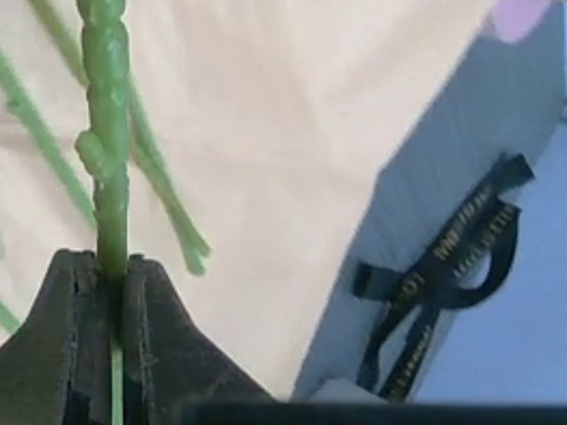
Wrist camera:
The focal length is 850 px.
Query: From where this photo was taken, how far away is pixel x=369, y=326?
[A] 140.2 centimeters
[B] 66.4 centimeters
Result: [B]
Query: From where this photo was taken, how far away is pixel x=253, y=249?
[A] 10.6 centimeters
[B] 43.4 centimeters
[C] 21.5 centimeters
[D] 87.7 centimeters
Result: [B]
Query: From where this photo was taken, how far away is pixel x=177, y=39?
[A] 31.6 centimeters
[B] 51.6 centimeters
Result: [A]
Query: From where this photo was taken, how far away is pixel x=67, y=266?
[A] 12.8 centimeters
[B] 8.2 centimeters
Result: [A]
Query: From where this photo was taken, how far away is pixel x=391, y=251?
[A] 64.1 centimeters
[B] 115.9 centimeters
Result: [A]
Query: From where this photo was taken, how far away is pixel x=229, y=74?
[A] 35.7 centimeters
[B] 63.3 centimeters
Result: [A]
